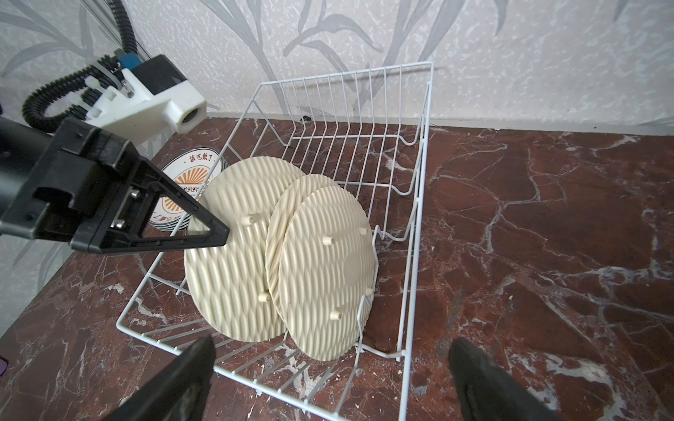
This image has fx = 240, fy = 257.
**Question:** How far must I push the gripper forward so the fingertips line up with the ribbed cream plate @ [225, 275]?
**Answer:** 3.8 inches.

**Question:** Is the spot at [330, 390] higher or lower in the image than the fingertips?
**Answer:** Lower.

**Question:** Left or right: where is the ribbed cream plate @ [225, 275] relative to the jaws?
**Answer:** Left.

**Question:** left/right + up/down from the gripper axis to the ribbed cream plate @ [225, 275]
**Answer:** Left 3.6 inches, down 1.9 inches.

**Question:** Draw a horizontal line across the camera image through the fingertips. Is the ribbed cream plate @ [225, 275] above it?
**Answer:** Yes.

